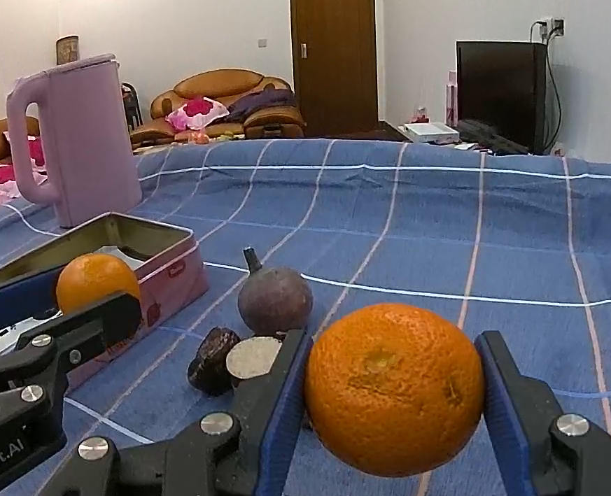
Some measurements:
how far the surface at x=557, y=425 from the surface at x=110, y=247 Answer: 437 mm.
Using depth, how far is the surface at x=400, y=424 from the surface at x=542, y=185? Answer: 363 mm.
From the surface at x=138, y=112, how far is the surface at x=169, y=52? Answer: 684 mm.
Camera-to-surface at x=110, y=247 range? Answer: 420 mm.
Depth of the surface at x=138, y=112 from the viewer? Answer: 4078 mm.
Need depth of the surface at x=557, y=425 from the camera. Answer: 66 mm.
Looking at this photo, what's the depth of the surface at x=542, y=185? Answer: 367 mm.
